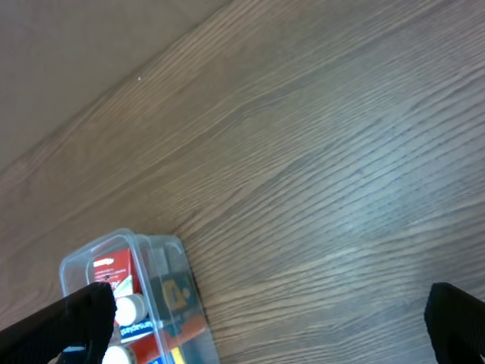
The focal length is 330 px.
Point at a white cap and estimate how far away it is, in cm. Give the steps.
Position in the image: (130, 303)
Opposite edges: (126, 297), (133, 323)
Size in pixels = √((133 − 126)² + (323 − 297)²) = 27 px
Physical size ≈ 3.2 cm
Distance = focal length × physical size ÷ size in pixels = 330 × 3.2 ÷ 27 = 39.1 cm
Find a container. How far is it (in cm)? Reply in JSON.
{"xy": [155, 274], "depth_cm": 39.2}
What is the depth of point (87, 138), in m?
0.565
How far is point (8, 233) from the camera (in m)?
0.632
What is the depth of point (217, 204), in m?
0.449
